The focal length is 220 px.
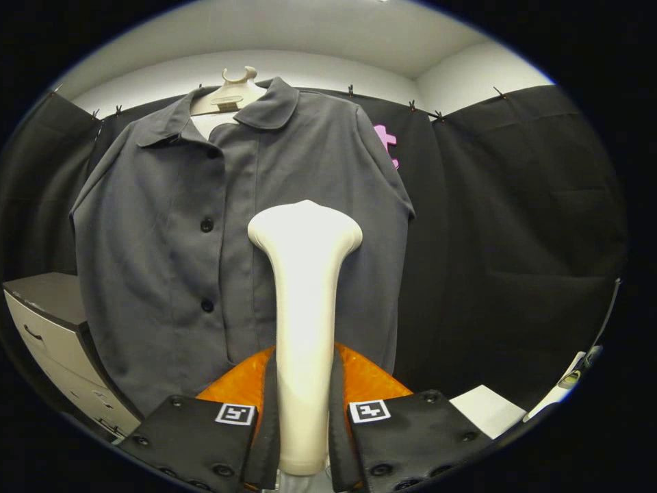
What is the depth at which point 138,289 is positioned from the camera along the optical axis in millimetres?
193

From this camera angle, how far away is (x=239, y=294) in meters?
0.219

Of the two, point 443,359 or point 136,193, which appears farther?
point 443,359

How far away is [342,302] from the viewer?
23.6cm

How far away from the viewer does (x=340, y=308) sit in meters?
0.236

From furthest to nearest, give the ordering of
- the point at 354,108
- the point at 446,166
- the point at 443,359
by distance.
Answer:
the point at 446,166 → the point at 443,359 → the point at 354,108

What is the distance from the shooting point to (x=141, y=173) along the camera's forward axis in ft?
0.666

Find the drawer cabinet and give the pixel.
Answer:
[59, 329]

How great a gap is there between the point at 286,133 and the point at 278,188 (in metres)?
0.094

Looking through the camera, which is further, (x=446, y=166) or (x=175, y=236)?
(x=446, y=166)

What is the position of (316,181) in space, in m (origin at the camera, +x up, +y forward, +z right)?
(0.086, 0.251, -0.013)

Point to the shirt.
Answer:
(216, 233)

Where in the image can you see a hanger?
(230, 92)

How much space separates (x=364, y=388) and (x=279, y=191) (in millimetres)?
225

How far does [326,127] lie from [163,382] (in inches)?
17.52

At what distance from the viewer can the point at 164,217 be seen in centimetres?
20.8

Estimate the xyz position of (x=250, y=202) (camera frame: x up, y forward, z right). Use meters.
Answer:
(0.057, 0.231, -0.085)

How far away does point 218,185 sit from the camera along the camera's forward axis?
22.1 centimetres

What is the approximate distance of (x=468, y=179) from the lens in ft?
3.070

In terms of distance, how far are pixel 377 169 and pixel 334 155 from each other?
57 millimetres
